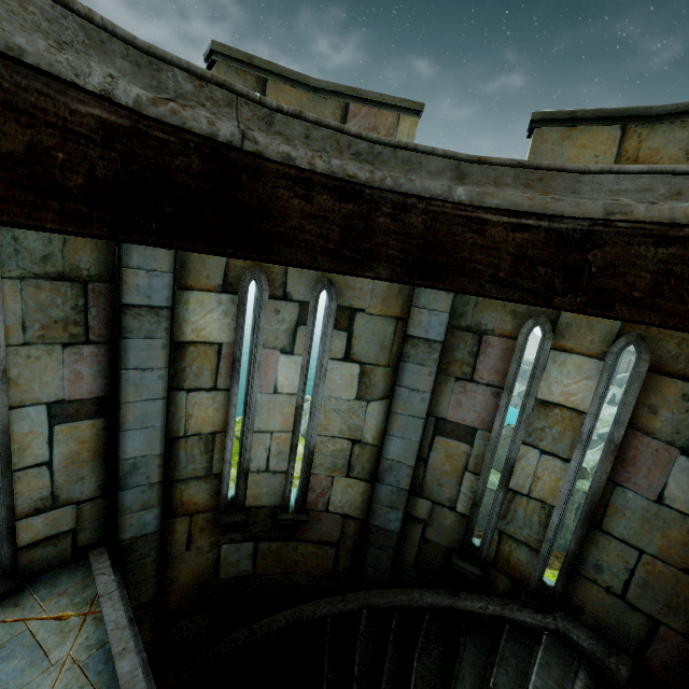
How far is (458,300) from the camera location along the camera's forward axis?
4.45 m

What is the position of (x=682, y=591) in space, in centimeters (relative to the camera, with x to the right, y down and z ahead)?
(343, 251, 350)

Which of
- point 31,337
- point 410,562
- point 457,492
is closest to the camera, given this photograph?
point 31,337

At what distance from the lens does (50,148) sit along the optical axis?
100 cm

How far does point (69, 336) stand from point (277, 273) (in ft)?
7.47

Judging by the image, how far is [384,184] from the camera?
1599 millimetres

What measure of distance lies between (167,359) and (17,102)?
3.40 m

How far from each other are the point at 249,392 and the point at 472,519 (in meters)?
3.55

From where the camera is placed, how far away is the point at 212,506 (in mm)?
4934

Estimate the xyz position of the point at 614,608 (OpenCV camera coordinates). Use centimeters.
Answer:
(305, 299, 390)

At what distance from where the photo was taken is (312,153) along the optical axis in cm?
148

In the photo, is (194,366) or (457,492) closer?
(194,366)

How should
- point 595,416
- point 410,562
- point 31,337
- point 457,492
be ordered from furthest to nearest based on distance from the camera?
1. point 410,562
2. point 457,492
3. point 595,416
4. point 31,337

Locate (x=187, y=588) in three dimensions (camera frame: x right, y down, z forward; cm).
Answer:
(-233, 362, 512)

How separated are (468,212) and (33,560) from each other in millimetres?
5448

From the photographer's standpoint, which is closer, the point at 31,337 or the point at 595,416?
the point at 31,337

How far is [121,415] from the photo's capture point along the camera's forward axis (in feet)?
12.7

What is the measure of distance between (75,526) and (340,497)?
3332 mm

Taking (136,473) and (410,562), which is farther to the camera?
(410,562)

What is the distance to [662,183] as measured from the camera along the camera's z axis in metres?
1.47

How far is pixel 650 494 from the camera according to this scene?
363 centimetres

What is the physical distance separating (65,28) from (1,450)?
389 centimetres

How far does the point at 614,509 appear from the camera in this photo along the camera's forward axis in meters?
3.85
